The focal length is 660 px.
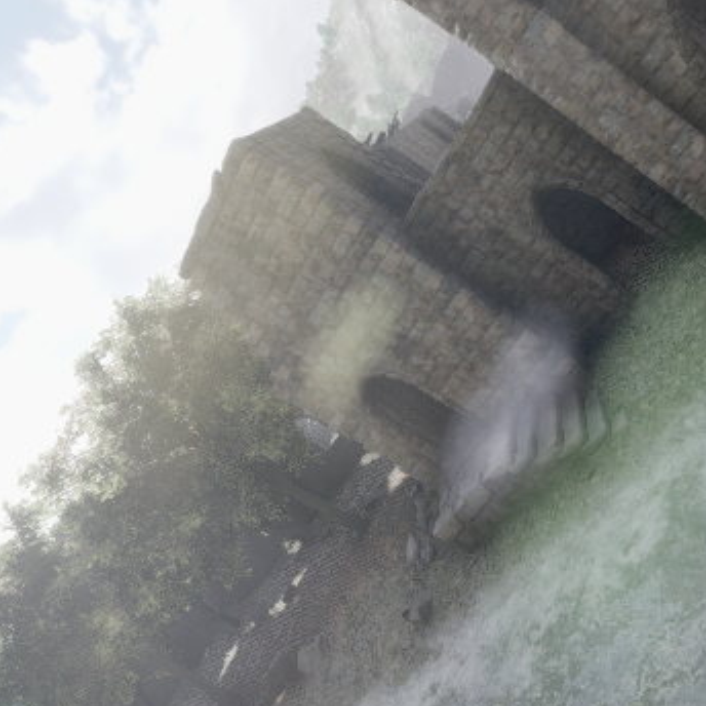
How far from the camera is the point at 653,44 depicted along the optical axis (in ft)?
44.0

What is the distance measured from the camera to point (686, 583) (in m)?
11.1

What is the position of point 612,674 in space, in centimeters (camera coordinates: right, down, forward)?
(482, 594, 1153)

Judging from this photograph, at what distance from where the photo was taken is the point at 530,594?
1485 cm

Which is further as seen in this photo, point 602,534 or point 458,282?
point 458,282

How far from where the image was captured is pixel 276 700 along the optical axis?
24.6 metres

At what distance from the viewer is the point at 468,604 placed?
1670 centimetres

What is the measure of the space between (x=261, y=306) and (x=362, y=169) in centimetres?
526

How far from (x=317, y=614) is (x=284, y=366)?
36.2 ft

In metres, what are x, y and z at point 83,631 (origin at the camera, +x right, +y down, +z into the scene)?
(-10.40, 10.90, 26.54)

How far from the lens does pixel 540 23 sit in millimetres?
13522

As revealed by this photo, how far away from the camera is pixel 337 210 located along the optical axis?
16.7 meters

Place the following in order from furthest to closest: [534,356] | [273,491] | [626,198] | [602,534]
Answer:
[273,491]
[534,356]
[626,198]
[602,534]

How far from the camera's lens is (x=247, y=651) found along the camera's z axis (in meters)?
31.6

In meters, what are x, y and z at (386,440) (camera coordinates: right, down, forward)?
(1.09, 2.64, 19.65)

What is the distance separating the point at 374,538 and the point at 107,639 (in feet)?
31.6

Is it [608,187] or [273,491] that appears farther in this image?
[273,491]

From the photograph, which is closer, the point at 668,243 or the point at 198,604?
the point at 668,243

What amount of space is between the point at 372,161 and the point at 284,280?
5580 millimetres

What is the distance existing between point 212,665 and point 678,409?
111ft

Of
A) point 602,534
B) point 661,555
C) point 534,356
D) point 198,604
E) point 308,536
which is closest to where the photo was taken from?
point 661,555

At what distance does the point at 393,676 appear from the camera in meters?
18.3

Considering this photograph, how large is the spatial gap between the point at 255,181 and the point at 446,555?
1167 centimetres
